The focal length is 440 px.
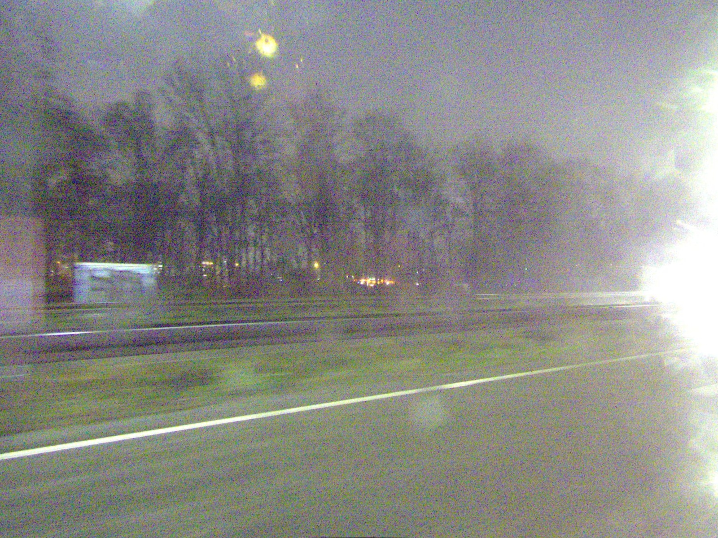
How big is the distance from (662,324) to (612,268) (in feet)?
85.9

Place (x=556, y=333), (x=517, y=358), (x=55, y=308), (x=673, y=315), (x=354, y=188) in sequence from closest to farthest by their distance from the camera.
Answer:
(x=517, y=358) → (x=556, y=333) → (x=673, y=315) → (x=55, y=308) → (x=354, y=188)

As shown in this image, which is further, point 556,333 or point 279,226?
point 279,226

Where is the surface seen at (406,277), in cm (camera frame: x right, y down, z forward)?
(262, 45, 2457)

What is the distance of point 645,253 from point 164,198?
140 feet

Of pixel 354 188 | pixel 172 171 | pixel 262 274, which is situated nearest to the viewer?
pixel 262 274

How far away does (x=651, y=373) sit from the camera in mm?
6451

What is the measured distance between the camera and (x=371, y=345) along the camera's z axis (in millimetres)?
7334

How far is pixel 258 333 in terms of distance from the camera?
6.04 metres

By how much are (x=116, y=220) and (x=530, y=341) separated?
27517 mm

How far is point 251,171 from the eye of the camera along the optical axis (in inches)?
958

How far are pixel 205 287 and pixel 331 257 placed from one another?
6.43 metres

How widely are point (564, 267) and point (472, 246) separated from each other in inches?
258

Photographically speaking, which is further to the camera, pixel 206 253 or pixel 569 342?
pixel 206 253

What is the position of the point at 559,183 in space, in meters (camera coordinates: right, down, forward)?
(14.29, -5.88, 31.29)

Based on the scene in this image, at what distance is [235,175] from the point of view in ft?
107

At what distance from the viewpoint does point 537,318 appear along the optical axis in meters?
8.90

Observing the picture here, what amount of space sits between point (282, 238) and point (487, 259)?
50.6 ft

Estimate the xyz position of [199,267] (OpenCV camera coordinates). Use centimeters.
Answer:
(-690, -5, 1924)

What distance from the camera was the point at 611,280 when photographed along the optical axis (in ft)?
113

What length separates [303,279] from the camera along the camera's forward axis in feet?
72.5

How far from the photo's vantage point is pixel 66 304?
13.8 meters

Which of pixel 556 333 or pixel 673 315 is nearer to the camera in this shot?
pixel 556 333
